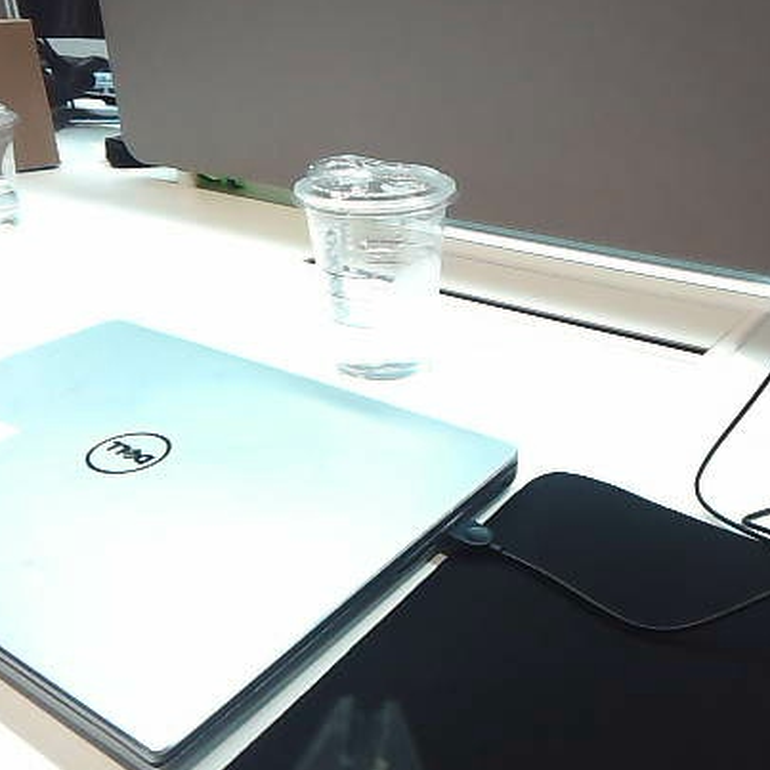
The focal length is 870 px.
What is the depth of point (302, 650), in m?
0.32
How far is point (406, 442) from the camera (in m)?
0.44
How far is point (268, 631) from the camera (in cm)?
31.7
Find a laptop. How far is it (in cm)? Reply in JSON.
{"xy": [157, 499], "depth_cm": 39.4}
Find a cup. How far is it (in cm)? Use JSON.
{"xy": [381, 272], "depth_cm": 50.1}
